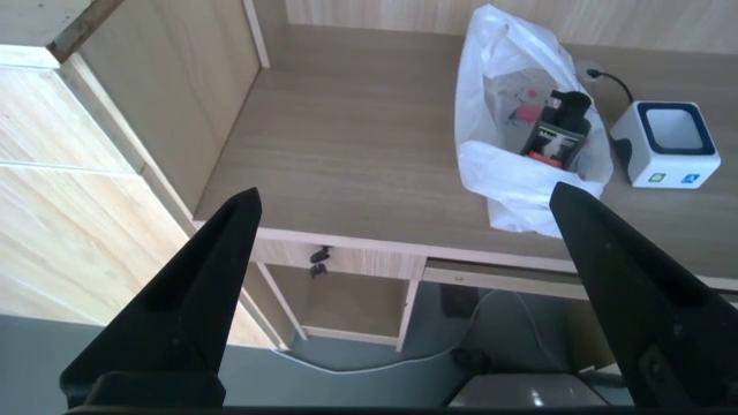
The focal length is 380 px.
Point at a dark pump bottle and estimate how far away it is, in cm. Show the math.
Pixel: (557, 138)
Edges: (540, 117), (585, 140)
Size in the image = √((585 − 540)² + (140 − 117)²) = 51 px
Actual size ≈ 6.0 cm
Depth = focal length × actual size / size in the image = 380 × 6.0 / 51 = 44.7 cm
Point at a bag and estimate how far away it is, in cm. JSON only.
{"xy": [516, 65], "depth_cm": 58.5}
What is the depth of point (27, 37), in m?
0.291
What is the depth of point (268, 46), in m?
0.668
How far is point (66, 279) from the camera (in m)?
0.751
